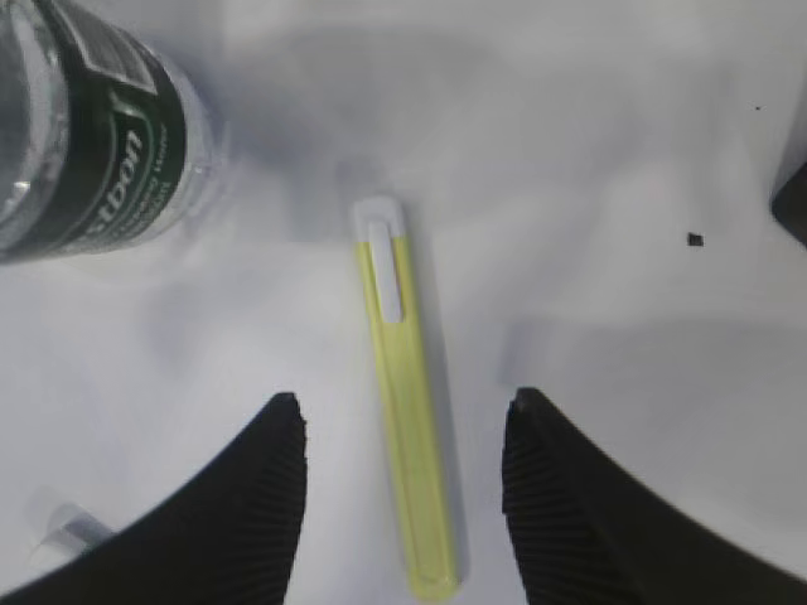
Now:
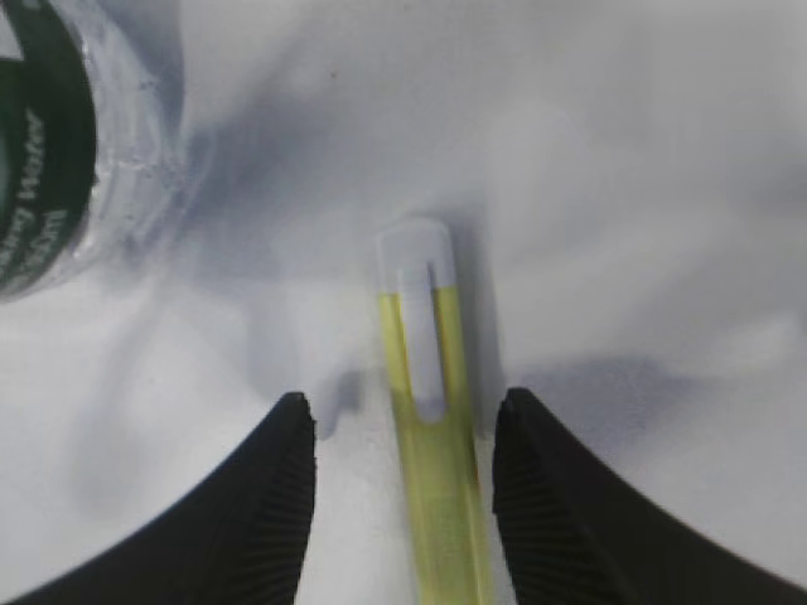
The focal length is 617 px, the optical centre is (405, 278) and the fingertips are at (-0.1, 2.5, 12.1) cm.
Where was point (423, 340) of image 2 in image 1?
[385, 269]
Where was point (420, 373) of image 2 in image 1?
[384, 291]
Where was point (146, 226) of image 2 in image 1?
[200, 208]
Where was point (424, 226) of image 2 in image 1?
[383, 199]
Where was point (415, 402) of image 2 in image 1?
[381, 313]
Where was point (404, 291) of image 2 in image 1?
[372, 239]
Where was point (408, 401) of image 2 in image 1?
[376, 315]
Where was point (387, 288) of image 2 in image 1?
[361, 238]
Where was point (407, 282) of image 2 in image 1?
[374, 232]
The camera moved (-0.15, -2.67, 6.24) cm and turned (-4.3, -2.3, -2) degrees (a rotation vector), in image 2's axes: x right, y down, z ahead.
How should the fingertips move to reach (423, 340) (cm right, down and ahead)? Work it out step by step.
Same point in image 1: (385, 269)
Lens distortion: small
With the camera's turn undone = (385, 269) rotated by (4.3, 2.3, 2) degrees = (411, 222)
Shift in y = 222 − 340 = -118 px
Pixels from centre = 222 − 278 = -56 px
Depth = (focal length × move down − pixels from centre × move ahead) ÷ shift = (617 × (-2.67) − (-56) × 6.24) ÷ (-118) = (-1647.39 − (-349.44)) ÷ (-118) = -1297.95 ÷ (-118) = 11.0 cm
Right of the camera = (x − centre x) × depth ÷ focal length = (423 − 405) × 11.0 ÷ 617 = 0.3 cm
Down from the camera = (y − centre y) × depth ÷ focal length = (340 − 278) × 11.0 ÷ 617 = 1.1 cm
Offset = (right, down, depth) − fingertips = (0.3, 1.1, 11.0) − (-0.1, 2.5, 12.1) = (0.4, -1.4, -1.1) cm
If I closed now, would that point be between the fingertips? maybe
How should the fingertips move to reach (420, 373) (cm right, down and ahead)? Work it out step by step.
Same point in image 1: (384, 291)
Lens distortion: small
With the camera's turn undone = (384, 291) rotated by (4.3, 2.3, 2) degrees = (409, 244)
Shift in y = 244 − 373 = -129 px
Pixels from centre = 244 − 278 = -34 px
Depth = (focal length × move down − pixels from centre × move ahead) ÷ shift = (617 × (-2.67) − (-34) × 6.24) ÷ (-129) = (-1647.39 − (-212.16)) ÷ (-129) = -1435.23 ÷ (-129) = 11.1 cm
Right of the camera = (x − centre x) × depth ÷ focal length = (420 − 405) × 11.1 ÷ 617 = 0.3 cm
Down from the camera = (y − centre y) × depth ÷ focal length = (373 − 278) × 11.1 ÷ 617 = 1.7 cm
Offset = (right, down, depth) − fingertips = (0.3, 1.7, 11.1) − (-0.1, 2.5, 12.1) = (0.4, -0.8, -1.0) cm
If I closed now, would that point be between the fingertips? maybe
